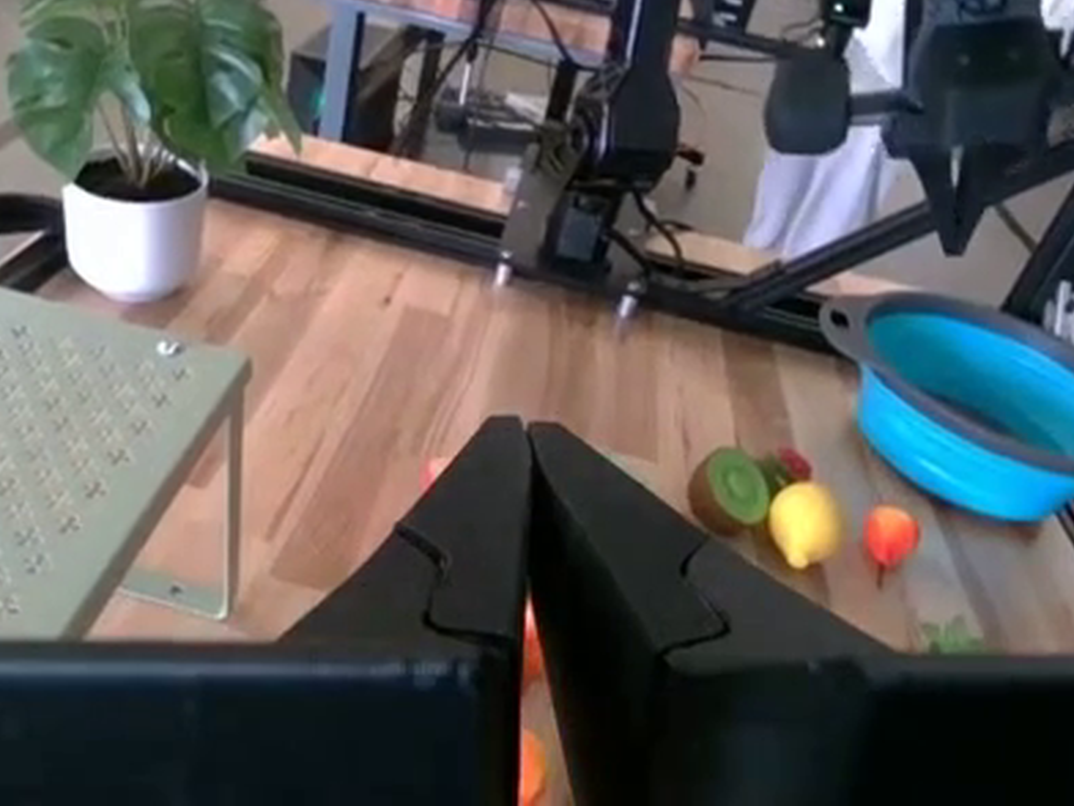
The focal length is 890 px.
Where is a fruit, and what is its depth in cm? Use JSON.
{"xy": [804, 508], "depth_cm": 51.6}
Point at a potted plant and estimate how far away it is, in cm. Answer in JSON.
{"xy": [146, 64], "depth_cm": 49.9}
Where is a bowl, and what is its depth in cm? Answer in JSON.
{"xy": [1053, 426], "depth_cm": 64.6}
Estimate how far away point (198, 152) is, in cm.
52.2
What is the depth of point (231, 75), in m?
0.52
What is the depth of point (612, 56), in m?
0.68
